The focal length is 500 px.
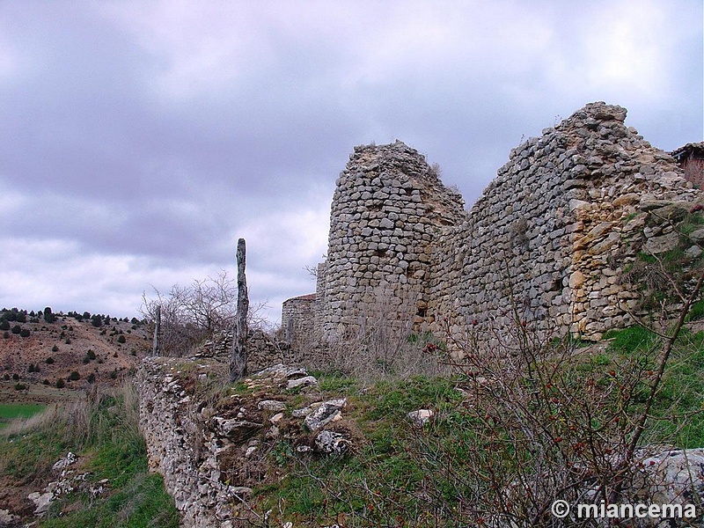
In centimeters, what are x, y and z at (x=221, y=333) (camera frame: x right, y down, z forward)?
(-290, 155, 1119)

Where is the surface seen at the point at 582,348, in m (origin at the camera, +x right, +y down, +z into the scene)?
(2.99, 1.10, 6.55)

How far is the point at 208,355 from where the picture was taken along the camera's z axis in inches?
419

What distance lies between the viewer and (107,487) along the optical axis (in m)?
8.76

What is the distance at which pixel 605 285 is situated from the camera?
686cm

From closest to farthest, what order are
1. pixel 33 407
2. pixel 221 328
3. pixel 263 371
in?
pixel 263 371 → pixel 221 328 → pixel 33 407

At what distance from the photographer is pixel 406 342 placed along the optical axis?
9.58 metres

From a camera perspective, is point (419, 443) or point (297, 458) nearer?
point (419, 443)

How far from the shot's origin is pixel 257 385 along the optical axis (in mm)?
6449

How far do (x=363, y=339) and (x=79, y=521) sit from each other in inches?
207

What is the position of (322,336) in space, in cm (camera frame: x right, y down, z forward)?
(-64, 158, 1096)

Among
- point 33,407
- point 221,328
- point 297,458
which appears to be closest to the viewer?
point 297,458

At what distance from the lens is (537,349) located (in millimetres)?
2590

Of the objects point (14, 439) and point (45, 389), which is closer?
point (14, 439)

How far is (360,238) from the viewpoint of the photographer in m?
11.3

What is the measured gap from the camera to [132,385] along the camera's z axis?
14469 mm

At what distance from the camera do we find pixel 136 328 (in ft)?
144

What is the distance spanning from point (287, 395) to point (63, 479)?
6740 mm

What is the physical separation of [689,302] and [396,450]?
2791 millimetres

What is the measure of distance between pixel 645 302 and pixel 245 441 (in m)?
5.05

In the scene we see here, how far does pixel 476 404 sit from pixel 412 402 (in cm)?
201

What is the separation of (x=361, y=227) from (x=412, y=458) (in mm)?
8235

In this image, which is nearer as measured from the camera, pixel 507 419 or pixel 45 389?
pixel 507 419
